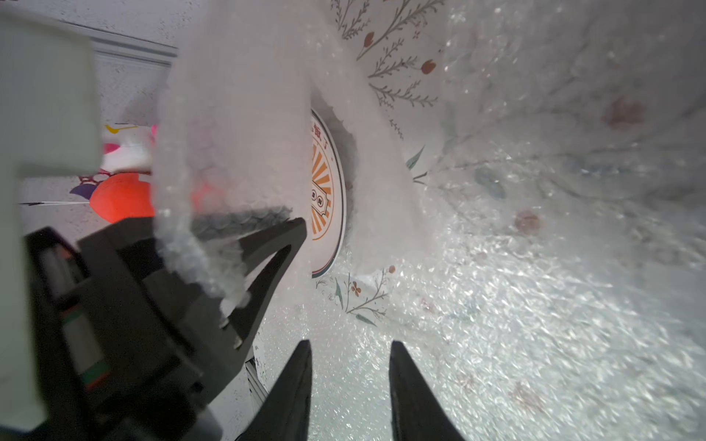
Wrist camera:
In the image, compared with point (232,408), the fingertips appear higher.
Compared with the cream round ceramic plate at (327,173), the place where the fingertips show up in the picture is lower.
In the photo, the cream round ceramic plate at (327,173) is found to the left of the gripper.
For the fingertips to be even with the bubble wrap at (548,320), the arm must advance 2.9 cm.
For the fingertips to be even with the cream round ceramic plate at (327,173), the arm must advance 18.0 cm.
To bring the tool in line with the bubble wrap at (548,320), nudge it right.
